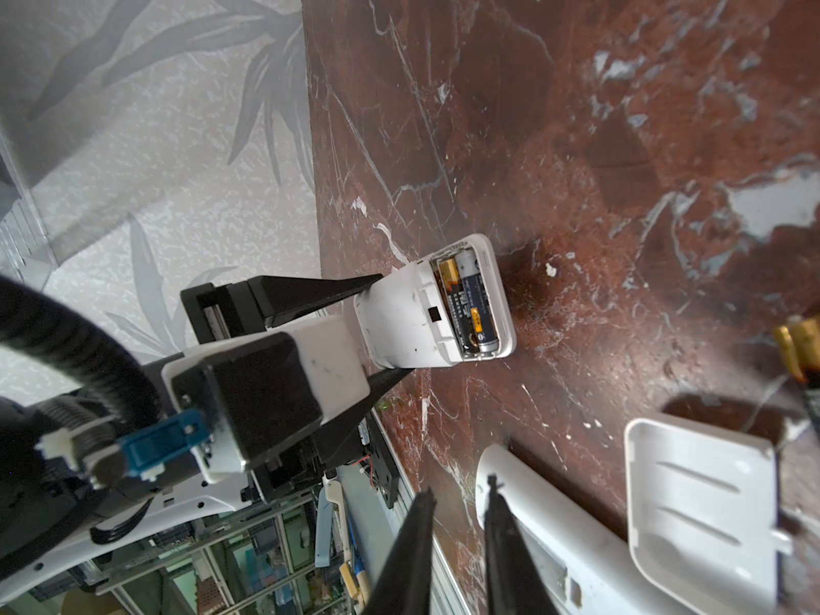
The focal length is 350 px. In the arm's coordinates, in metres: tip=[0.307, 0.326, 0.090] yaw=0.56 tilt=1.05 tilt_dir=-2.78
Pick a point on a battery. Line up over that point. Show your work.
Battery: at (478, 308)
Going straight down, the gripper lands at: (628, 417)
Gap right in the picture ≈ -0.054 m
Gap up in the picture ≈ 0.032 m
Picture right, in the arm's axes = (cos(yaw), sin(yaw)) = (cos(0.56), sin(0.56)) = (0.847, 0.531)
Picture up, in the arm's axes = (-sin(yaw), cos(yaw)) = (-0.531, 0.847)
Move = gap right * picture right + gap up * picture up = -0.054 * (0.847, 0.531) + 0.032 * (-0.531, 0.847) = (-0.063, -0.002) m
New position = tip + move = (0.307, 0.326) + (-0.063, -0.002) = (0.244, 0.324) m
Distance to move = sqrt((-0.063)^2 + (-0.002)^2) = 0.063 m
Lined up before the move (within 0.02 m)? 0.063 >= 0.02, so no
